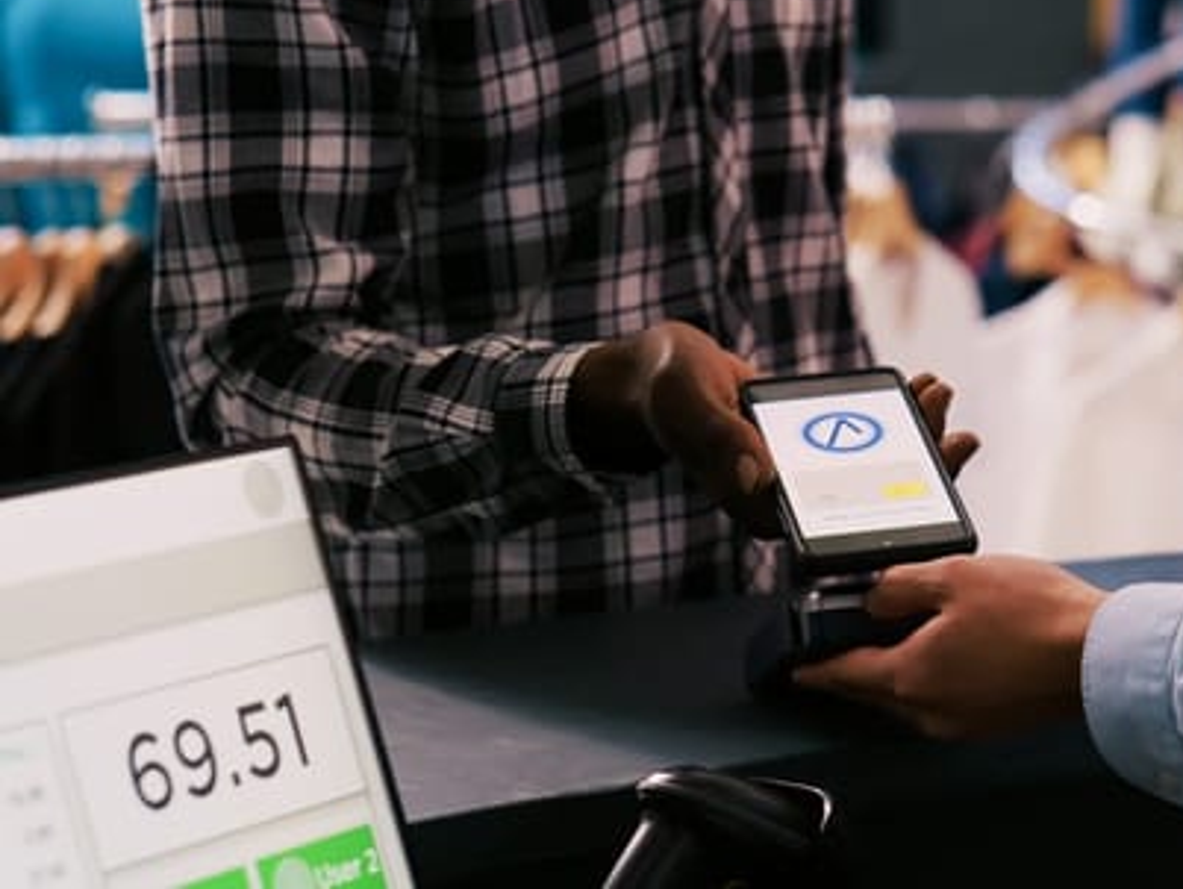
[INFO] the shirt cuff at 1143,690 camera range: 162 centimetres.
